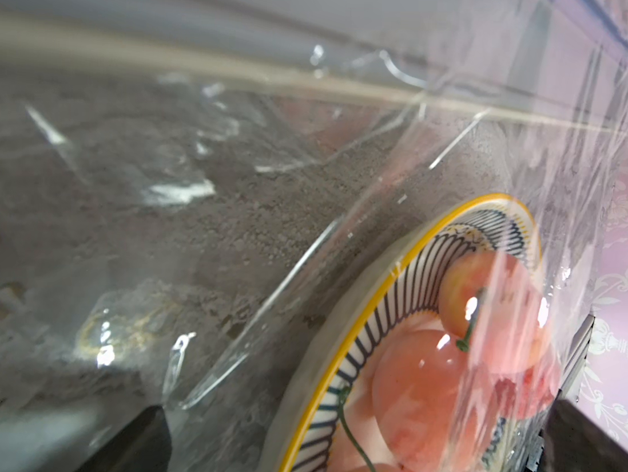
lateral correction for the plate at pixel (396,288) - Right.
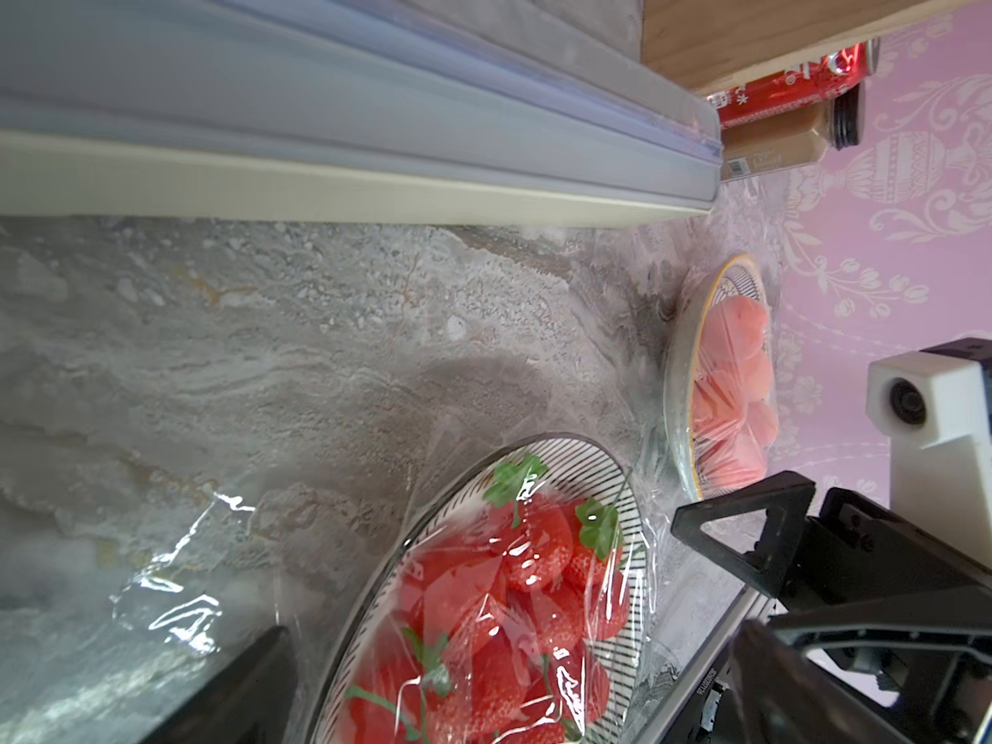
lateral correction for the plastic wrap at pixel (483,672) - Left.
